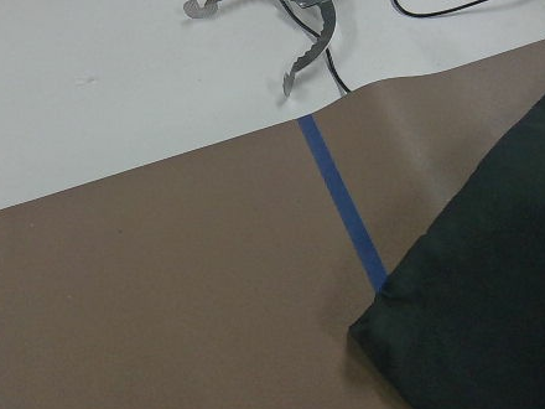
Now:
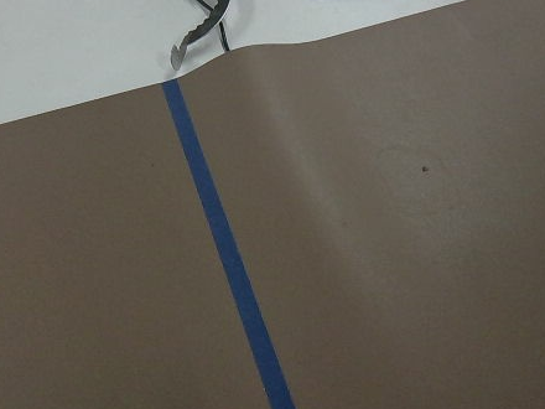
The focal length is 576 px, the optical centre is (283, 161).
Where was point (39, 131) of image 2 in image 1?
[186, 170]
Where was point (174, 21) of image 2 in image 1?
[280, 47]
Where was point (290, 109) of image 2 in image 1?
[427, 143]
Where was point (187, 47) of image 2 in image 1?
[296, 73]
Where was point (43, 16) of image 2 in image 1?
[155, 47]
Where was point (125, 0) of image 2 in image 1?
[231, 28]
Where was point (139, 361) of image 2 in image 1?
[310, 398]
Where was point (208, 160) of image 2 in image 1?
[352, 196]
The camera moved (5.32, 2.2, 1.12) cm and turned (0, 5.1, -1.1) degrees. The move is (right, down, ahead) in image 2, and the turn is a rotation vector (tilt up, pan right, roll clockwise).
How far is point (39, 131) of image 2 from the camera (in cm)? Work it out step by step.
In image 1: (186, 170)
Lens distortion: small
Corrected for the turn = (186, 170) rotated by (0, -5.1, 1.1) degrees = (132, 168)
Parallax in x = 132 − 39 = 93 px
Pixels from centre = 132 − 283 = -151 px
Depth = (focal length × move right − pixels from centre × move ahead) / parallax = (576 × 5.32 − (-151) × 1.12) / 93 = (3064.32 − (-169.12)) / 93 = 3233.44 / 93 = 34.8 cm
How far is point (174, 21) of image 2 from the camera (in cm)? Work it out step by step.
In image 1: (280, 47)
Lens distortion: small
Corrected for the turn = (280, 47) rotated by (0, -5.1, 1.1) degrees = (231, 46)
Parallax in x = 231 − 174 = 57 px
Pixels from centre = 231 − 283 = -52 px
Depth = (focal length × move right − pixels from centre × move ahead) / parallax = (576 × 5.32 − (-52) × 1.12) / 57 = (3064.32 − (-58.24)) / 57 = 3122.56 / 57 = 54.8 cm
